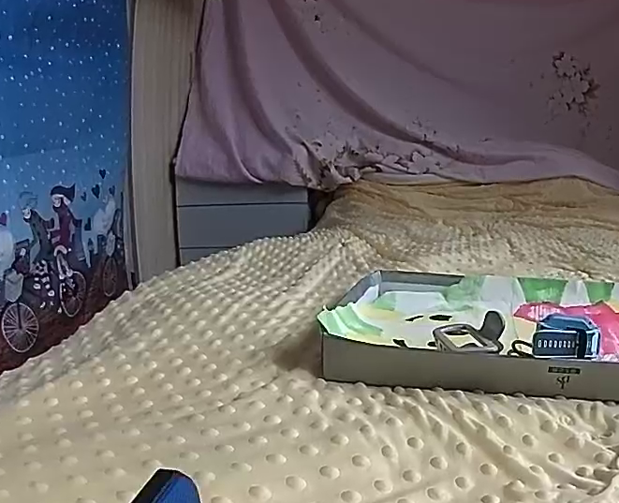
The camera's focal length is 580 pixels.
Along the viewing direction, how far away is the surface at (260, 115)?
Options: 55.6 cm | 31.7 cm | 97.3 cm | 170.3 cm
170.3 cm
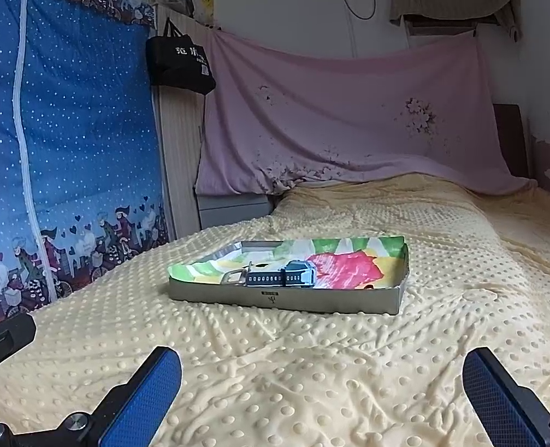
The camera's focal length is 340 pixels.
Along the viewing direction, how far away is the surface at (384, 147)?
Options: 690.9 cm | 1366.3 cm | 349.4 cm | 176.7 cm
176.7 cm
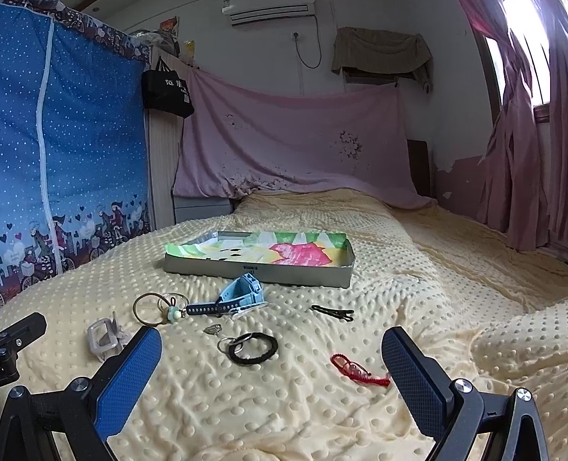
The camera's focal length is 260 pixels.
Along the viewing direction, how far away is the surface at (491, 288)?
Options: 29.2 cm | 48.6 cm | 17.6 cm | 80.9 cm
48.6 cm
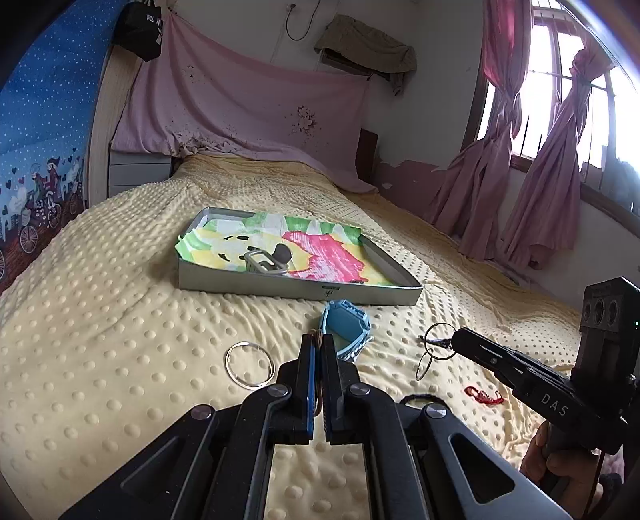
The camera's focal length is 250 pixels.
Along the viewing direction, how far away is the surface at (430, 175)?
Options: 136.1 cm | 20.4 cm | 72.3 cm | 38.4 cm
136.1 cm
